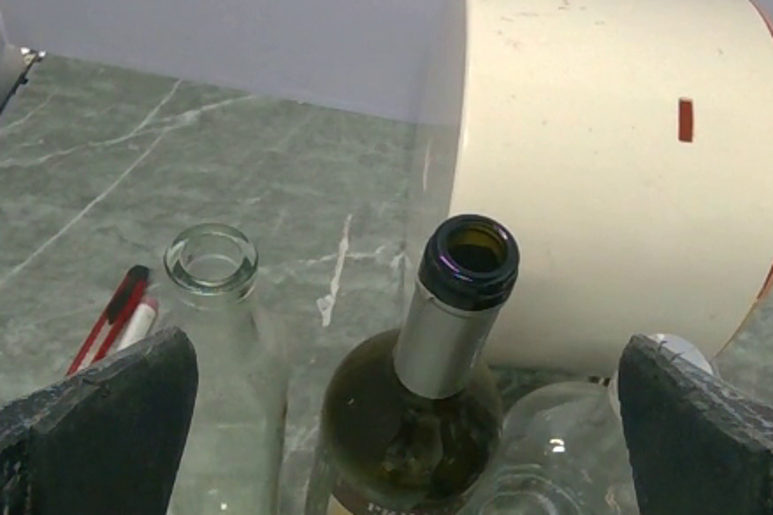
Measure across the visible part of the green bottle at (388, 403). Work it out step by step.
Actual span ≈ 7.0 cm
Edge pixels: (326, 392), (501, 423)
Apparent span = sqrt((501 - 326)^2 + (423 - 392)^2) = 178 px
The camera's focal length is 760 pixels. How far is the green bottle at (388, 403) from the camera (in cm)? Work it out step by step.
Depth = focal length * actual span / apparent span = 760 * 7.0 / 178 = 29.9 cm
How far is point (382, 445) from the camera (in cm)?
28.5
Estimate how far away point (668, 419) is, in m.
0.118
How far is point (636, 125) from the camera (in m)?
0.358
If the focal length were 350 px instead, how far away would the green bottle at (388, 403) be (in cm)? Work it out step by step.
Depth = focal length * actual span / apparent span = 350 * 7.0 / 178 = 13.8 cm
